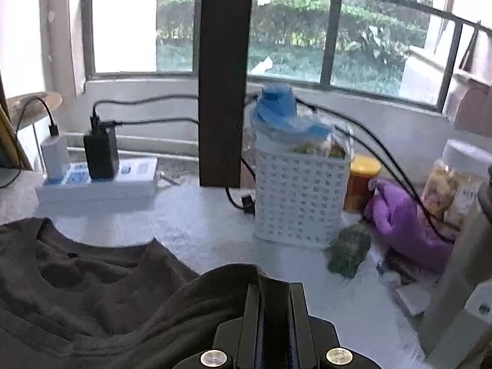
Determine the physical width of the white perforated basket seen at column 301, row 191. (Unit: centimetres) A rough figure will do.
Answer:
I'd say 9 centimetres.
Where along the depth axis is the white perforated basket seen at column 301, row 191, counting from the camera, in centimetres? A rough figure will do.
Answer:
Estimated at 32 centimetres.
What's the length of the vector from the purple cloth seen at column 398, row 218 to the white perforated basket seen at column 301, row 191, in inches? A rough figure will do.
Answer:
That's roughly 4 inches.
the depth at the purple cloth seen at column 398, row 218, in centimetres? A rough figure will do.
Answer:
It's roughly 31 centimetres from the lens.
